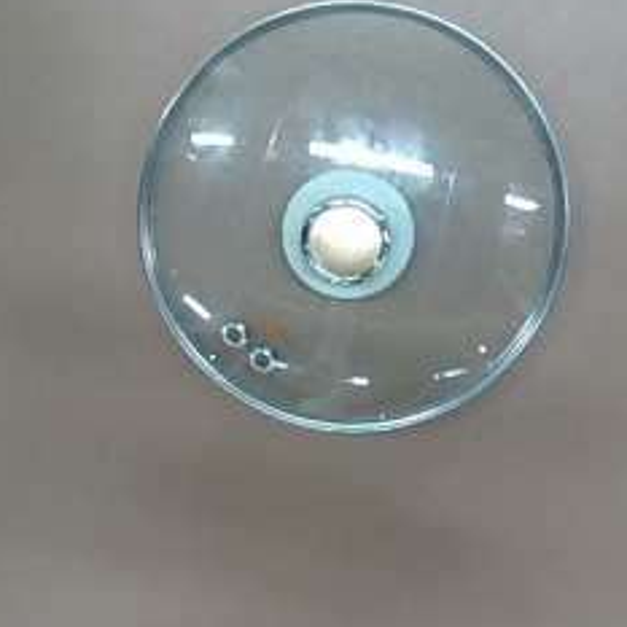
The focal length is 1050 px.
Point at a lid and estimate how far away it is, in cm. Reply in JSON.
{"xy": [351, 216], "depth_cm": 53.6}
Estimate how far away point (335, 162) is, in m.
0.580
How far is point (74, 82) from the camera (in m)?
0.580
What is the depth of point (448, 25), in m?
0.557
